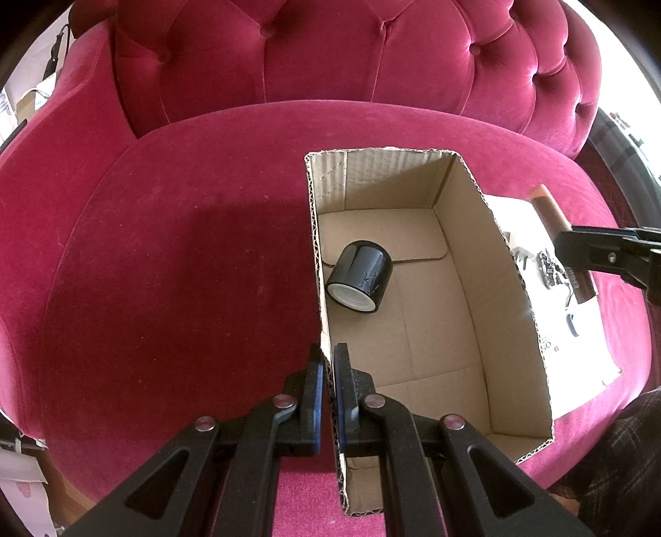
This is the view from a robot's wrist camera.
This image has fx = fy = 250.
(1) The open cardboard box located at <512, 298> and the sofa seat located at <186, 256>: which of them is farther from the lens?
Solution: The sofa seat.
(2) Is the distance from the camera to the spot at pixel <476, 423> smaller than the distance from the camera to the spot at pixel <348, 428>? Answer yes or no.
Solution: No.
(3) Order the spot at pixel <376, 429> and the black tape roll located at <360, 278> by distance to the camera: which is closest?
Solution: The spot at pixel <376, 429>.
